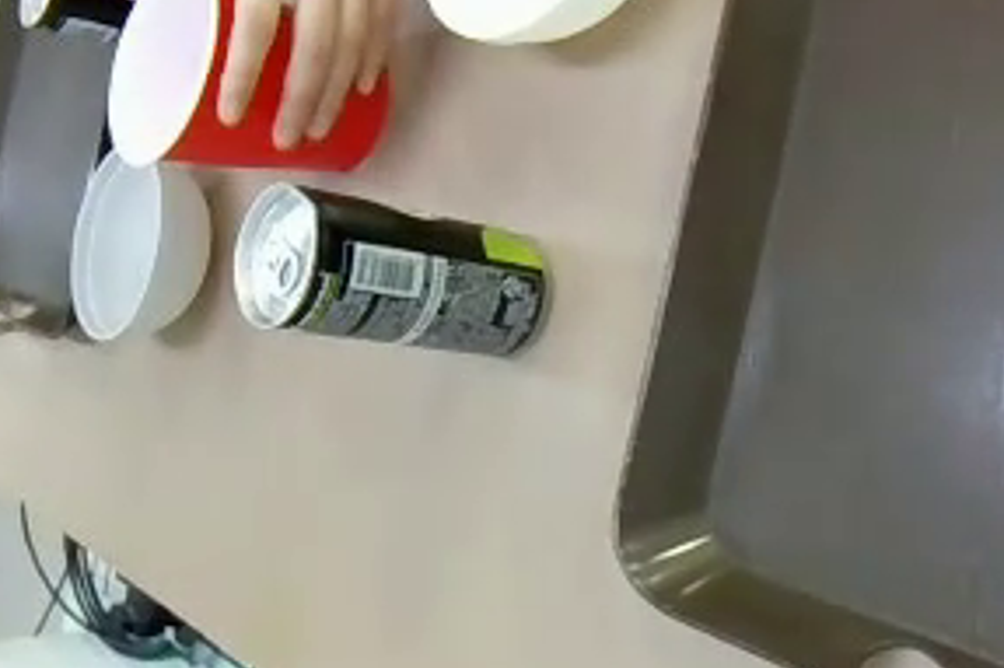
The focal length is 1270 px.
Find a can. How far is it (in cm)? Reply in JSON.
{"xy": [327, 264], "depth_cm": 42.3}
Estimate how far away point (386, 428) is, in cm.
57.4
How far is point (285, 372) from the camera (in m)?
0.63
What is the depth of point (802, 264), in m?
0.41
